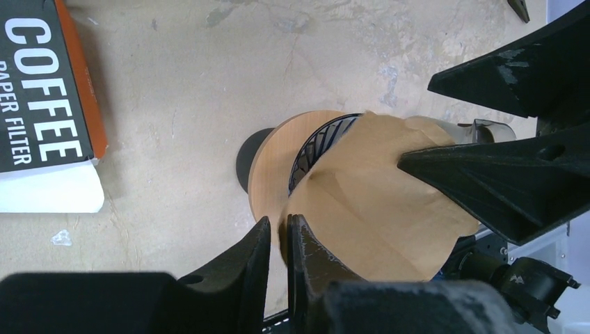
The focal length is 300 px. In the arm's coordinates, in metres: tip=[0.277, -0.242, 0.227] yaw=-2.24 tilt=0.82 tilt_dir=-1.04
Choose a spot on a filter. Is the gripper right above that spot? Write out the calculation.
Filter: at (375, 202)
Going straight down, the gripper lands at: (251, 194)
Offset right in the image ≈ 0.061 m
Offset up in the image ≈ 0.002 m
Image right, in the arm's axes = (cos(yaw), sin(yaw)) = (cos(-2.24), sin(-2.24)) = (-0.620, -0.784)
Image up, in the arm's axes = (-sin(yaw), cos(yaw)) = (0.784, -0.620)
Move = offset right * image right + offset up * image up = 0.061 * (-0.620, -0.784) + 0.002 * (0.784, -0.620) = (-0.036, -0.049) m
New position = tip + move = (0.277, -0.242) + (-0.036, -0.049) = (0.241, -0.291) m
Length of the move = sqrt((-0.036)^2 + (-0.049)^2) = 0.061 m
Lined up (within 0.02 m)? 0.061 >= 0.02, so no
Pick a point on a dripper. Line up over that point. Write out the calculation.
Dripper: at (275, 168)
Going straight down, the gripper lands at: (251, 194)
Offset right in the image ≈ 0.018 m
Offset up in the image ≈ 0.019 m
Image right, in the arm's axes = (cos(yaw), sin(yaw)) = (cos(-2.24), sin(-2.24)) = (-0.620, -0.784)
Image up, in the arm's axes = (-sin(yaw), cos(yaw)) = (0.784, -0.620)
Move = offset right * image right + offset up * image up = 0.018 * (-0.620, -0.784) + 0.019 * (0.784, -0.620) = (0.004, -0.026) m
New position = tip + move = (0.277, -0.242) + (0.004, -0.026) = (0.281, -0.268) m
Length of the move = sqrt(0.004^2 + (-0.026)^2) = 0.026 m
Lined up before the move (within 0.02 m)? 0.026 >= 0.02, so no
